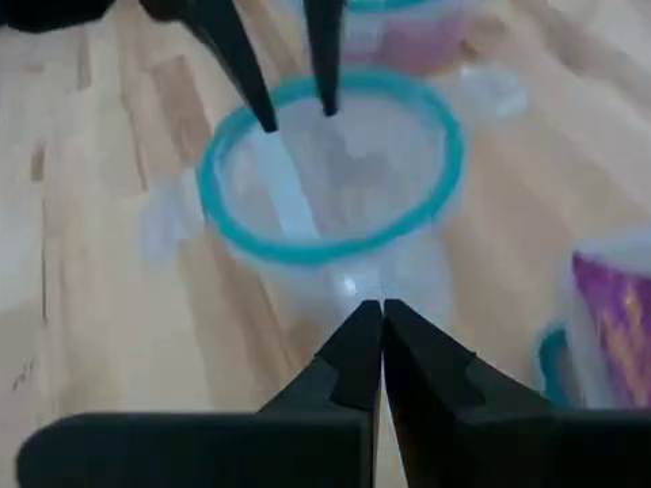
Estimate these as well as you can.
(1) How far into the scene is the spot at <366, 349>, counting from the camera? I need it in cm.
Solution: 7.6 centimetres
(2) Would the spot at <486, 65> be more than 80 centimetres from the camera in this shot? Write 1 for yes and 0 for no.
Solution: 0
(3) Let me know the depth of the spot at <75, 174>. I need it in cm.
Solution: 34.3 centimetres
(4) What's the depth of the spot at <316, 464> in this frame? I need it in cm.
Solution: 3.5 centimetres
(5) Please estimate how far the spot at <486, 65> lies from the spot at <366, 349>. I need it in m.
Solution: 0.320 metres
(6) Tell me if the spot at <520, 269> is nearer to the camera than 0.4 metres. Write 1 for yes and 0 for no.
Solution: 1
